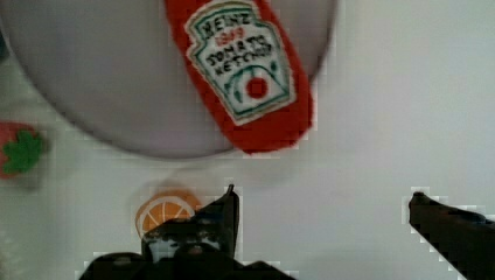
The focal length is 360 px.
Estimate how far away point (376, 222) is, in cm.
27.5
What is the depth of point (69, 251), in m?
0.272
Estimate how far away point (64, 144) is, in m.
0.285
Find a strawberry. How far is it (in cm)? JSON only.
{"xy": [21, 141], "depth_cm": 27.6}
